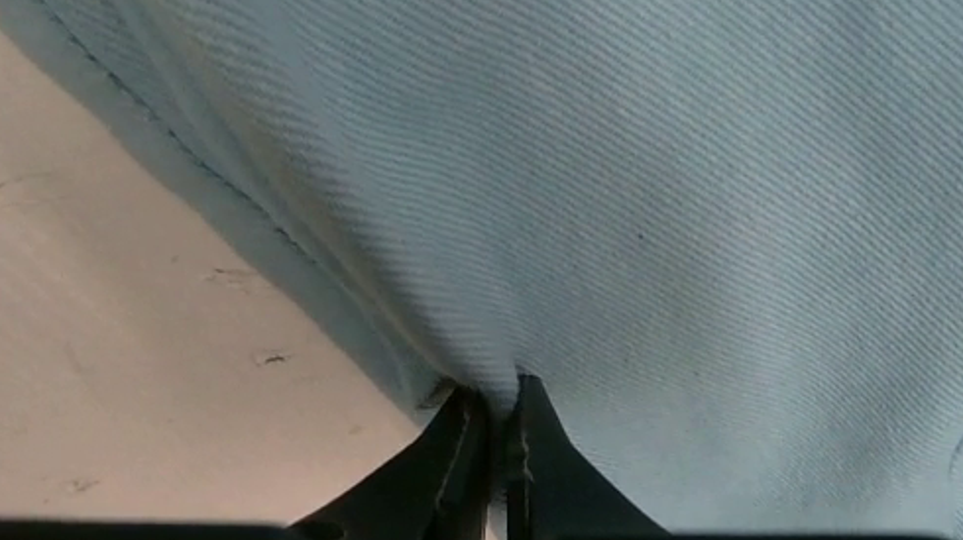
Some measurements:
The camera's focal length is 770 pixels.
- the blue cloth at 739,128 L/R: Right.
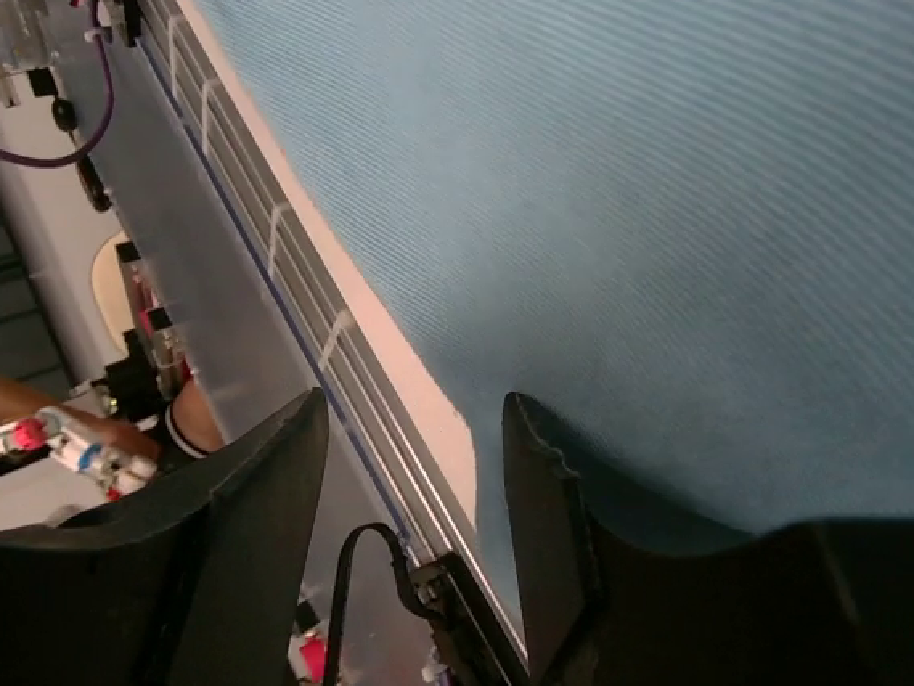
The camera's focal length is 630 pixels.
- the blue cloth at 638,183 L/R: Right.
